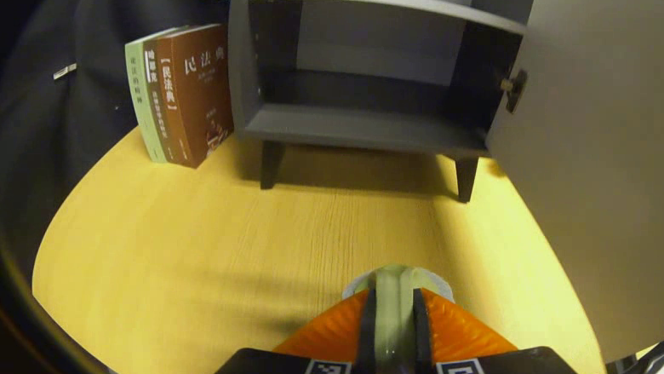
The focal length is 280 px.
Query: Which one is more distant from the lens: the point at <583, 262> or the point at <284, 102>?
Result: point at <284, 102>
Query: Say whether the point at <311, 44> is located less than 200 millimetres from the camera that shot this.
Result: no
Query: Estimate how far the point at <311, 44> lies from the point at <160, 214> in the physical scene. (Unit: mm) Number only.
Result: 463
